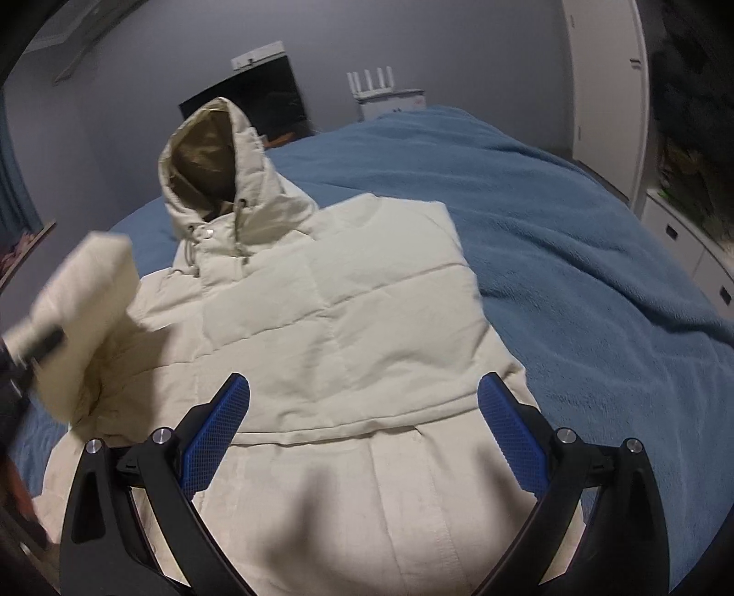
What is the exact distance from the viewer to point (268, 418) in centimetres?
20.5

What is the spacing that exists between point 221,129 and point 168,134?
166.5 centimetres

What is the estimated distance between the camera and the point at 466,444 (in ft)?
0.486

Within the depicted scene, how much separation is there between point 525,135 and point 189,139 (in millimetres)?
2143

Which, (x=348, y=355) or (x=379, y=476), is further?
(x=348, y=355)

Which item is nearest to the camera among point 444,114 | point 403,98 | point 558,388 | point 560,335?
point 558,388

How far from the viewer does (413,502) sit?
0.129 m

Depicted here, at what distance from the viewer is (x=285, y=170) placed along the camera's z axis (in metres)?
0.608

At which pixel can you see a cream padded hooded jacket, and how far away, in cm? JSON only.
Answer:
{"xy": [349, 302], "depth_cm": 24.3}

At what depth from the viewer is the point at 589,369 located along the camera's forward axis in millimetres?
170

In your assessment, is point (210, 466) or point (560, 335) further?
point (560, 335)

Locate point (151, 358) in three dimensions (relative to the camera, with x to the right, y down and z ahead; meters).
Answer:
(-0.256, 0.072, 0.263)

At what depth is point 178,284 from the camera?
1.158 feet

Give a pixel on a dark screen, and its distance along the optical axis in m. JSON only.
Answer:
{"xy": [247, 101], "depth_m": 1.222}

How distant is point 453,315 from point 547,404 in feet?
0.341

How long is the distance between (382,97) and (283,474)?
67.00 inches

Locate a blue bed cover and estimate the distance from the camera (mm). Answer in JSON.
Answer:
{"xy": [573, 238], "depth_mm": 251}

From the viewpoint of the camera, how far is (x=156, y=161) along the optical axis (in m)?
1.420

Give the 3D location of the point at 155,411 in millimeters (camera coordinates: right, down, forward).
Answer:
(-216, 116, 216)

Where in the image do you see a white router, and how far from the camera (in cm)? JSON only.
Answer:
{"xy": [374, 92], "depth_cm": 133.8}

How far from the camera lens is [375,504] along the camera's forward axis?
134 millimetres
